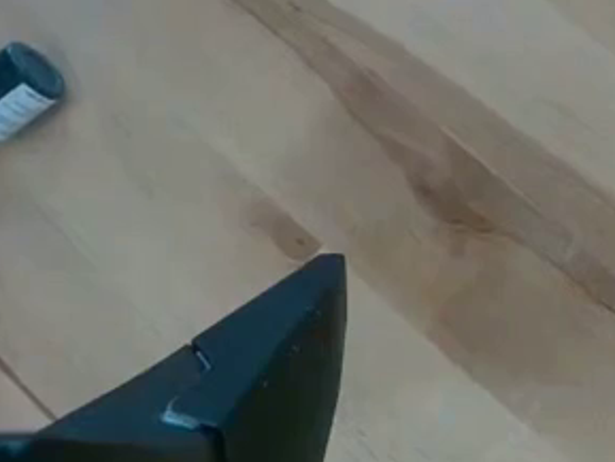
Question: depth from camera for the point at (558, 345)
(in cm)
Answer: 17.3

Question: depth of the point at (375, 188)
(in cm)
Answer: 18.7

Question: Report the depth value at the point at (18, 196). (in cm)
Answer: 21.7

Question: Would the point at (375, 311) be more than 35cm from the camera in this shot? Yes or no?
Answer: no

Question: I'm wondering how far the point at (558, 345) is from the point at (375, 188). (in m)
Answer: 0.063

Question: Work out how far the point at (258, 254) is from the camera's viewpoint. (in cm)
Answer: 19.6

